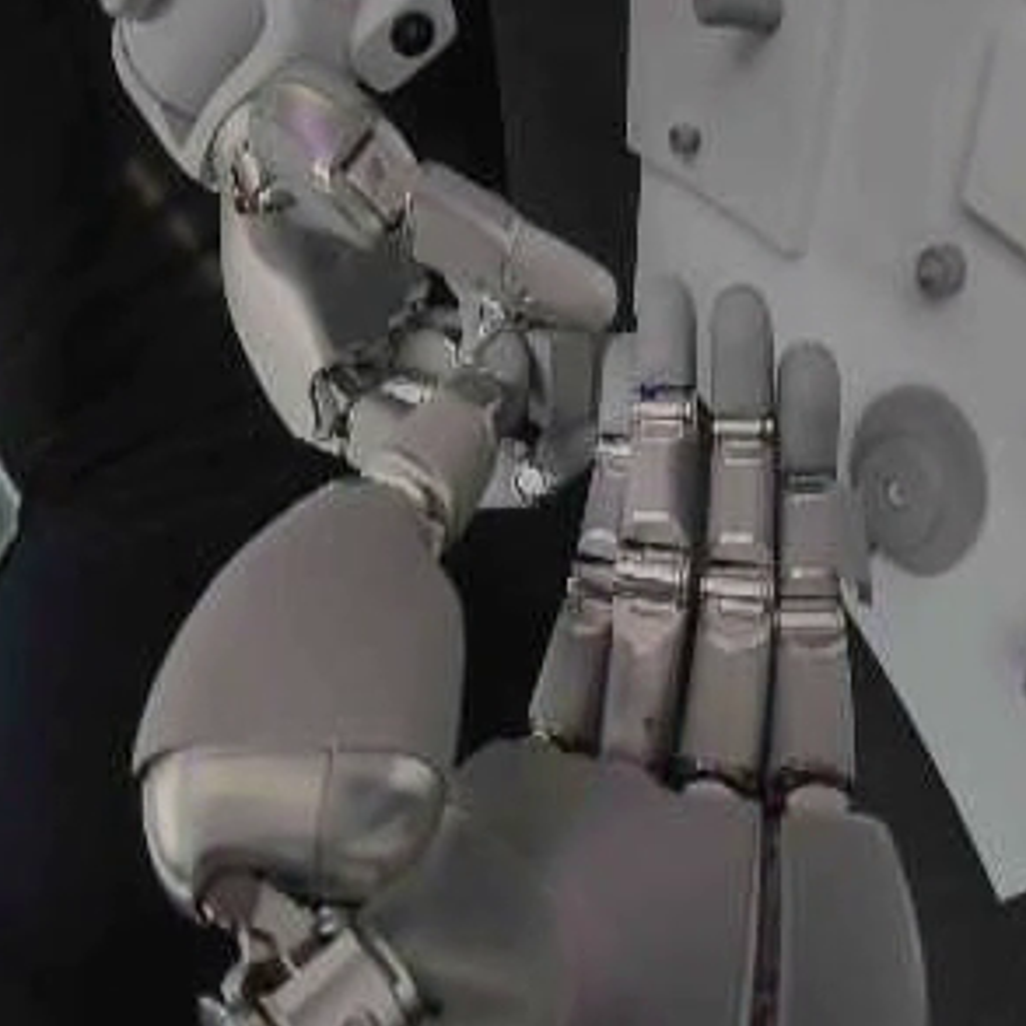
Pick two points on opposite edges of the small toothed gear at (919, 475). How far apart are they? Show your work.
Real span ≈ 5.9 cm
Edge pixels: (919, 386), (919, 576)
Span in pixels = 576 - 386 = 190 px
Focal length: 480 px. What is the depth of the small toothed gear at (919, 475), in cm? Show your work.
Distance = focal length × real span / span in pixels = 480 × 5.9 / 190 = 14.9 cm
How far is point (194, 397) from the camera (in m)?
1.314
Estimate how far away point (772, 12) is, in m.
0.136
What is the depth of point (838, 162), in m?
0.148
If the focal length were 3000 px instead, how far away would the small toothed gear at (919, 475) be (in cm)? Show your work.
Distance = focal length × real span / span in pixels = 3000 × 5.9 / 190 = 93.2 cm
